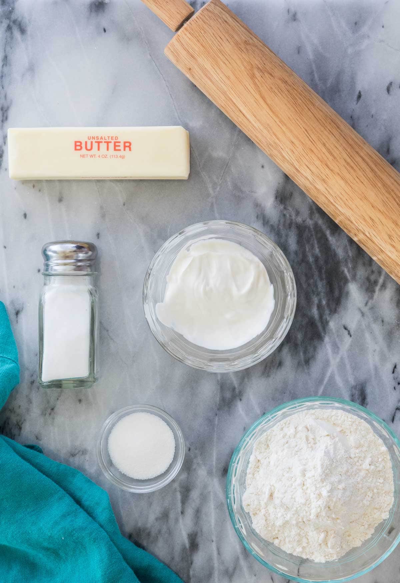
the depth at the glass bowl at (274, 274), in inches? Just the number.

19.5

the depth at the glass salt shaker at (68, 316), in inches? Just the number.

19.0

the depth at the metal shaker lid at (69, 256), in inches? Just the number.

18.8

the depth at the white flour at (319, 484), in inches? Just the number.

17.2

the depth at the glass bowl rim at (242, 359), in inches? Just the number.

19.3

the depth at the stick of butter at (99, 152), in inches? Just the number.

19.0

